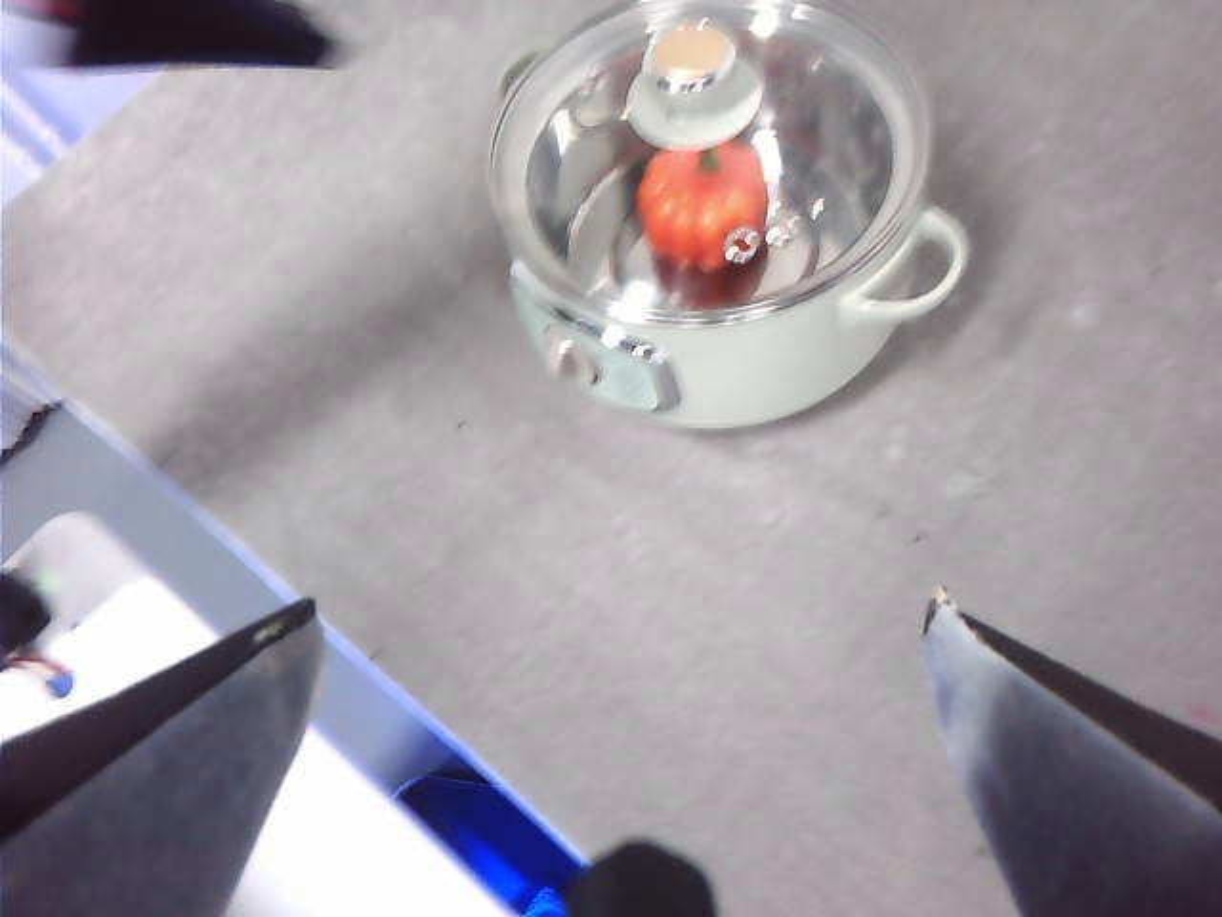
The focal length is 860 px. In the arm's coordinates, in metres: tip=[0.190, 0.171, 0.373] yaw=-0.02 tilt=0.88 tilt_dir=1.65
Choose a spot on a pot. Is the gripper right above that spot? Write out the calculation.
Pot: pixel (764, 362)
Spot straight below the gripper: (700, 838)
Offset right in the image ≈ 0.045 m
Offset up in the image ≈ 0.224 m
Image right, in the arm's axes = (cos(yaw), sin(yaw)) = (cos(-0.02), sin(-0.02)) = (1.000, -0.020)
Image up, in the arm's axes = (-sin(yaw), cos(yaw)) = (0.020, 1.000)
Move = offset right × image right + offset up × image up = 0.045 × (1.000, -0.020) + 0.224 × (0.020, 1.000) = (0.049, 0.223) m
Target = tip + move = (0.190, 0.171) + (0.049, 0.223) = (0.239, 0.394) m
Distance to move = √(0.049² + 0.223²) = 0.228 m
Lined up (within 0.02 m)? 0.228 ≥ 0.02, so no
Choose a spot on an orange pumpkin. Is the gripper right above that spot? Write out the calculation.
Orange pumpkin: pixel (703, 209)
Spot straight below the gripper: (700, 838)
Offset right in the image ≈ 0.016 m
Offset up in the image ≈ 0.321 m
Image right, in the arm's axes = (cos(yaw), sin(yaw)) = (cos(-0.02), sin(-0.02)) = (1.000, -0.020)
Image up, in the arm's axes = (-sin(yaw), cos(yaw)) = (0.020, 1.000)
Move = offset right × image right + offset up × image up = 0.016 × (1.000, -0.020) + 0.321 × (0.020, 1.000) = (0.022, 0.321) m
Target = tip + move = (0.190, 0.171) + (0.022, 0.321) = (0.212, 0.492) m
Distance to move = √(0.022² + 0.321²) = 0.322 m
Lined up (within 0.02 m)? 0.322 ≥ 0.02, so no
